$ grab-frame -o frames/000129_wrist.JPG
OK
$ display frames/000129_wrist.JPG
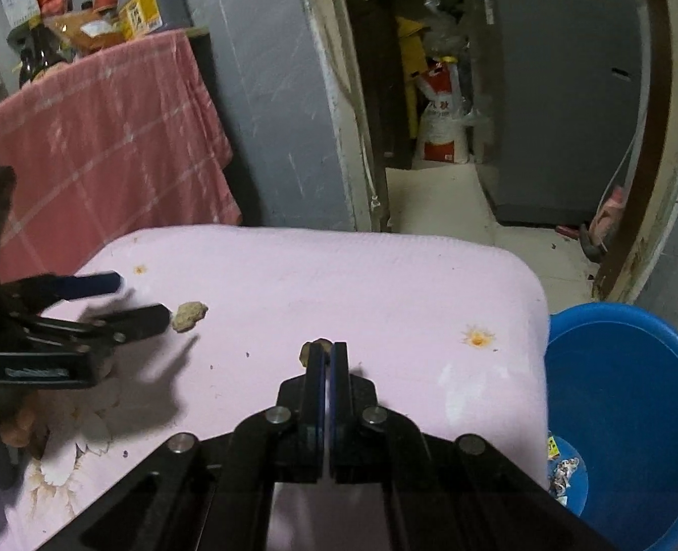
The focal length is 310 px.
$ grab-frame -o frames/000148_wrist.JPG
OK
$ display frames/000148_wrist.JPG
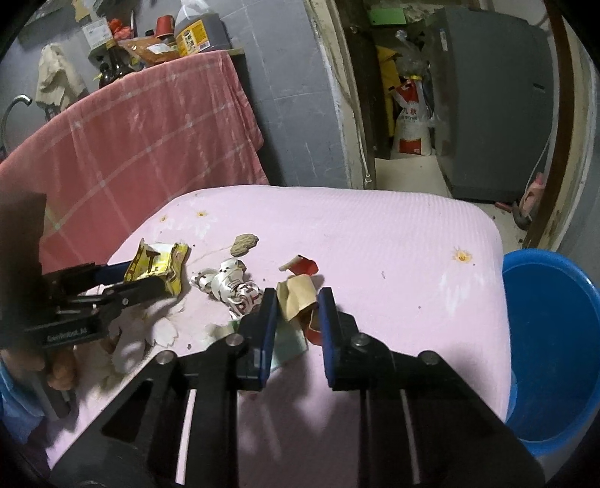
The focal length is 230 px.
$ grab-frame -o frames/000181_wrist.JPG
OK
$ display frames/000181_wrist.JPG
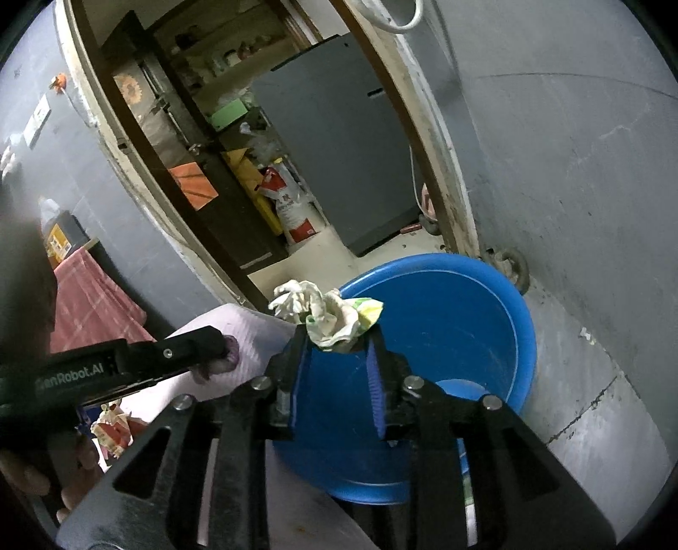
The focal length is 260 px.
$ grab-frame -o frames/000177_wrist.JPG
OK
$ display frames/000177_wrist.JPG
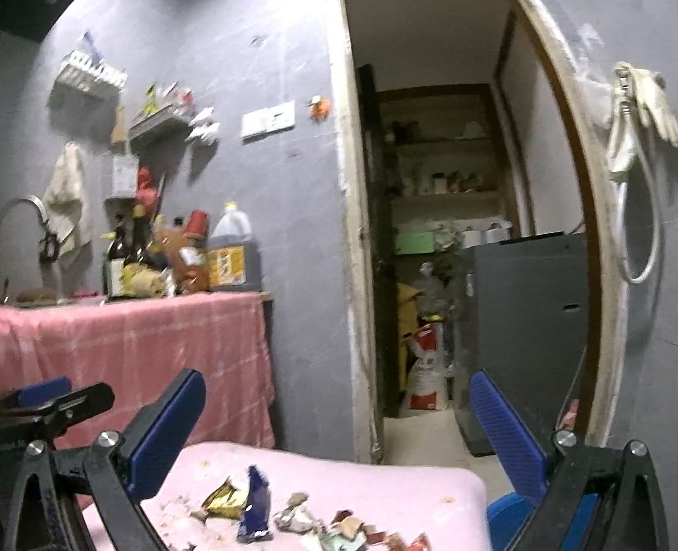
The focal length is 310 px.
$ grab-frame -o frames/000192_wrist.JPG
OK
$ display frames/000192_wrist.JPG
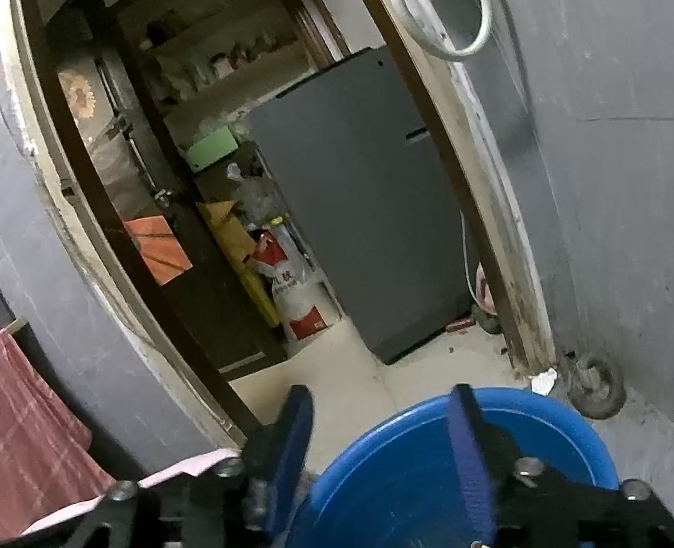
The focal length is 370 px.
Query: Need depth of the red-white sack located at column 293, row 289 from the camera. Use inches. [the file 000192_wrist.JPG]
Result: 61.6 inches.
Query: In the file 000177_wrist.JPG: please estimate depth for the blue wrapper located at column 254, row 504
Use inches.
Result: 10.0 inches.
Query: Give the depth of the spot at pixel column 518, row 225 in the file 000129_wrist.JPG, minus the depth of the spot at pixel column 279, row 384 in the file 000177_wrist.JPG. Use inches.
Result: 5.6 inches.
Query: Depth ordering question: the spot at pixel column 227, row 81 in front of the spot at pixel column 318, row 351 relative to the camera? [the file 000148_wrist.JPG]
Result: No.
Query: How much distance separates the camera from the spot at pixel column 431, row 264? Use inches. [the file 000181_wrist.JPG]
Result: 11.4 inches.
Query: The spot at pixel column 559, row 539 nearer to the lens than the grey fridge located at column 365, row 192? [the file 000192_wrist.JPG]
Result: Yes.
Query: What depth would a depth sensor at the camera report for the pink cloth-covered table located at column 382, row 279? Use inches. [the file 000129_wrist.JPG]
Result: 7.5 inches.
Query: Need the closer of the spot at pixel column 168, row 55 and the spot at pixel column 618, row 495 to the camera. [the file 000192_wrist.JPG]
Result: The spot at pixel column 618, row 495.
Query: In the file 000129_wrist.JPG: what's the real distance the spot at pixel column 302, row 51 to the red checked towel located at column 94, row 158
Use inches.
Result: 14.9 inches.
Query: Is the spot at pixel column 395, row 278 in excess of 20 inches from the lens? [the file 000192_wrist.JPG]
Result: Yes.
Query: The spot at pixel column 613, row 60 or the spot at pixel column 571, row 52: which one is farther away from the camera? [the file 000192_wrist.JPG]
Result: The spot at pixel column 571, row 52.
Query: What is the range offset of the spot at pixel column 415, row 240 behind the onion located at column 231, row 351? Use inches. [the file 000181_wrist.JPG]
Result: 35.3 inches.
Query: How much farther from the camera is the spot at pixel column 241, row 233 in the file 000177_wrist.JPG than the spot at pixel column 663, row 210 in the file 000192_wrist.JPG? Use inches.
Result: 16.4 inches.
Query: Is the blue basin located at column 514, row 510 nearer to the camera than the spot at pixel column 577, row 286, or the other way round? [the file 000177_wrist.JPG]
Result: The blue basin located at column 514, row 510.
